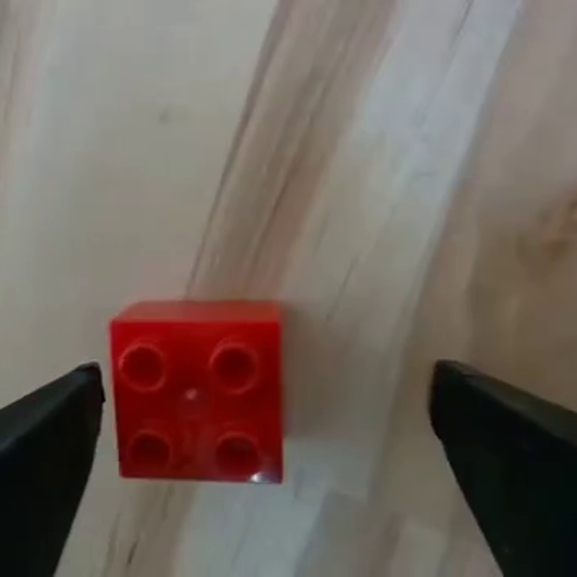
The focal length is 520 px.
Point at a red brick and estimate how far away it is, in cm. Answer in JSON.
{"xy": [194, 412], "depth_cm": 8.3}
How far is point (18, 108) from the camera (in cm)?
10.1
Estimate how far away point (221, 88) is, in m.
0.094
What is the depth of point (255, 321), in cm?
8.1
